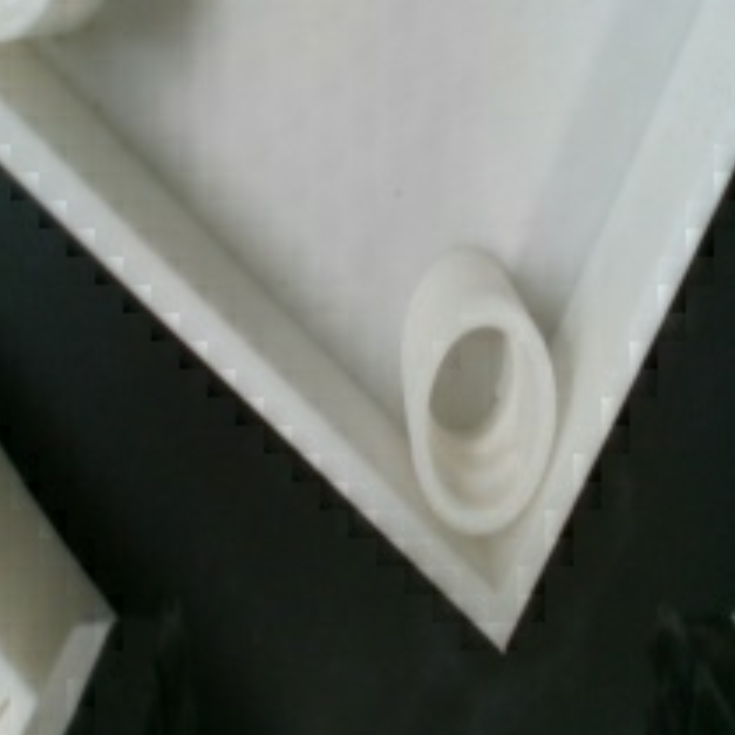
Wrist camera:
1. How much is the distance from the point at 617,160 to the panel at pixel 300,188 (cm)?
7.9cm
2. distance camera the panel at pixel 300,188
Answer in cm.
13.7cm
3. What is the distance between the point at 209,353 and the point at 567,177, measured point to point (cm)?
8.9cm
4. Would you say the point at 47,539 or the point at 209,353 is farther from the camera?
The point at 47,539
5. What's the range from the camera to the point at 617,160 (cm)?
13.7cm
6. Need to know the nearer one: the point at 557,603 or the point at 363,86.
The point at 363,86
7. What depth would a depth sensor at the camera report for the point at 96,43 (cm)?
13.0cm
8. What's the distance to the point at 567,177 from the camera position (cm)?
13.8cm
